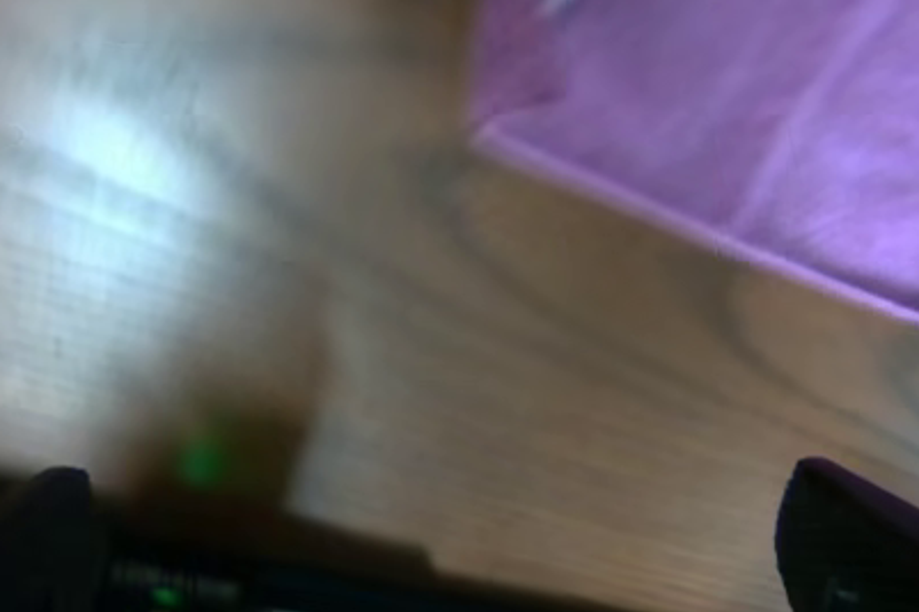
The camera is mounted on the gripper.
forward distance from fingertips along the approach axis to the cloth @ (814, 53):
168 mm.
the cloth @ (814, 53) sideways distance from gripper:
125 mm to the right.
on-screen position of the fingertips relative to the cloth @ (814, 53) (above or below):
Below.
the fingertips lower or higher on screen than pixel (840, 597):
Higher.
